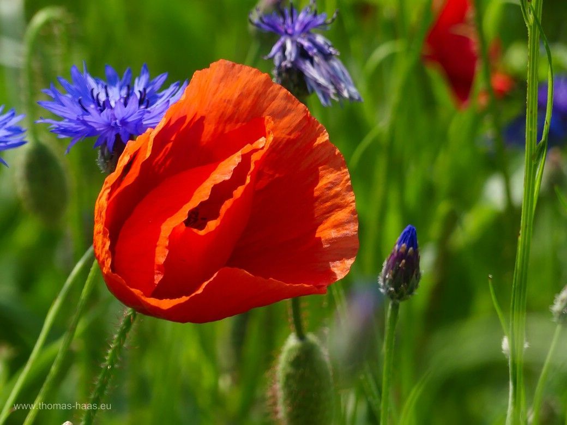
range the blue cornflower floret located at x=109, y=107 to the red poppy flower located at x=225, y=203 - 4.5 cm
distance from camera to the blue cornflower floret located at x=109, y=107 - 28.8 cm
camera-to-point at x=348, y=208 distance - 27.8 cm
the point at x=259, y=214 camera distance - 28.9 cm
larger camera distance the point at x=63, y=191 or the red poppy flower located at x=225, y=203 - the point at x=63, y=191
